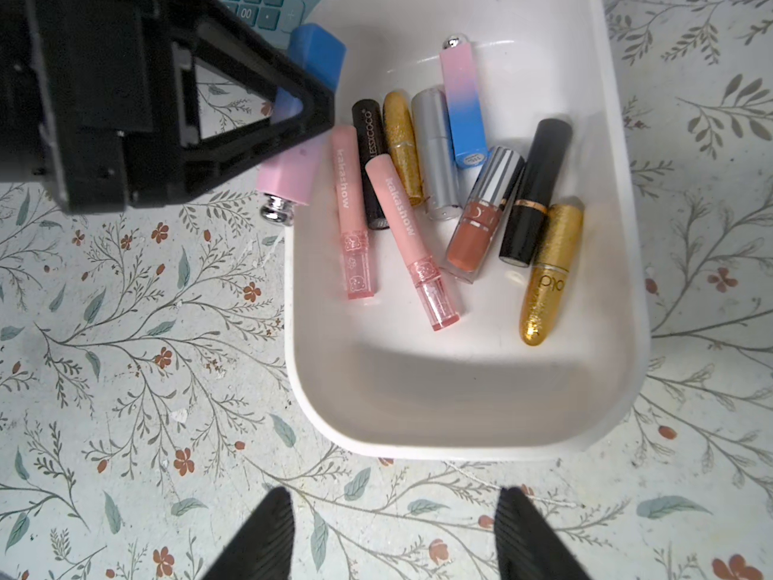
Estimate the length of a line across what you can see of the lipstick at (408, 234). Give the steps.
True size ≈ 10.5 cm
Edges: (375, 157), (447, 326)
Apparent size = sqrt((447 - 375)^2 + (326 - 157)^2) = 184 px
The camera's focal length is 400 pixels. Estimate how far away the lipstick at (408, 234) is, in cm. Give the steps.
Depth = focal length * true size / apparent size = 400 * 10.5 / 184 = 22.8 cm
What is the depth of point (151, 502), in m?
0.29
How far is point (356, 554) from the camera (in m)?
0.24
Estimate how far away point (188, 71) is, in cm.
11.6
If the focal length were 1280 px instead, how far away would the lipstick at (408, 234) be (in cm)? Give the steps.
Depth = focal length * true size / apparent size = 1280 * 10.5 / 184 = 73.0 cm
